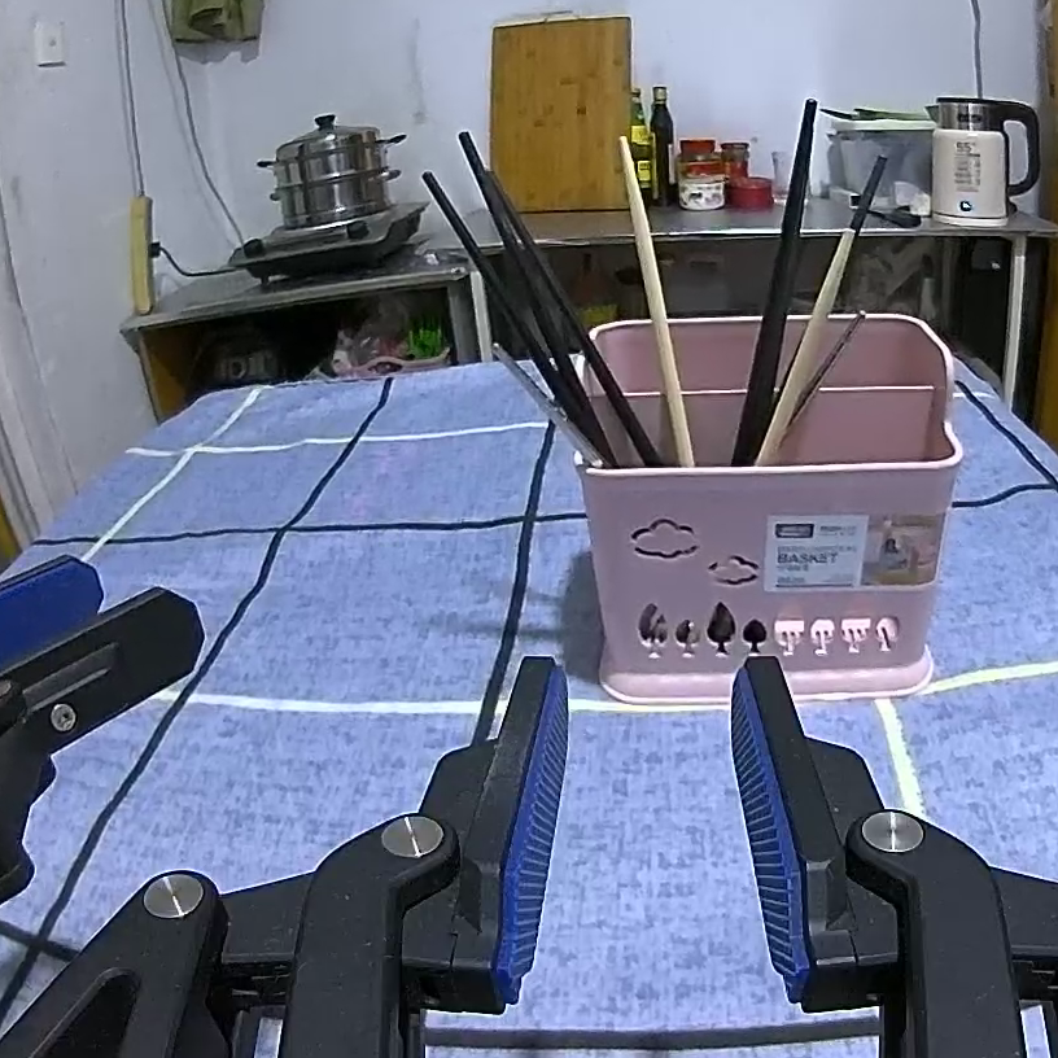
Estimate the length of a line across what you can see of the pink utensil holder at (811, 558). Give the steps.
Physical size ~ 13.6 cm
Opposite edges: (588, 515), (950, 501)
Size in the image = sqrt((950 - 588)**2 + (515 - 501)**2) = 362 px
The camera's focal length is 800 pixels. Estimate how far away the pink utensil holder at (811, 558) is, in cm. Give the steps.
Distance = focal length * physical size / size in the image = 800 * 13.6 / 362 = 30.1 cm
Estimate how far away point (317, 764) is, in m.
0.303
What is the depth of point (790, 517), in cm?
28.9
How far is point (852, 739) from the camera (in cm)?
29.9
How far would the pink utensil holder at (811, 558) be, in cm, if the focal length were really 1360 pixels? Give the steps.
Distance = focal length * physical size / size in the image = 1360 * 13.6 / 362 = 51.1 cm
